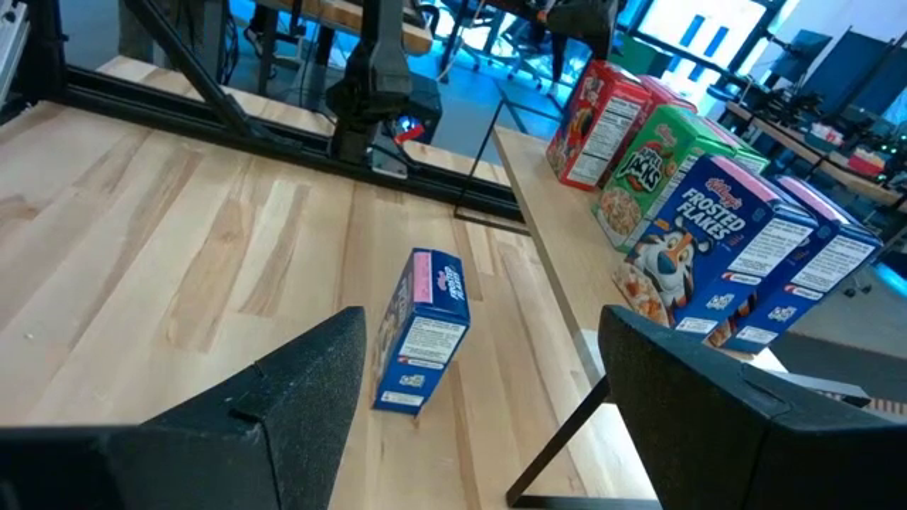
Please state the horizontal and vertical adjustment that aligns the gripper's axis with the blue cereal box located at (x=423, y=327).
left: 1.2 inches and down: 4.2 inches
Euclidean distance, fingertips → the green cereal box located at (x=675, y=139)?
approximately 13.8 inches
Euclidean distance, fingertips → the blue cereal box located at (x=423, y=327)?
approximately 8.5 inches
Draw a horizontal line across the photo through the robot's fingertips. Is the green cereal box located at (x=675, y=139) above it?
yes
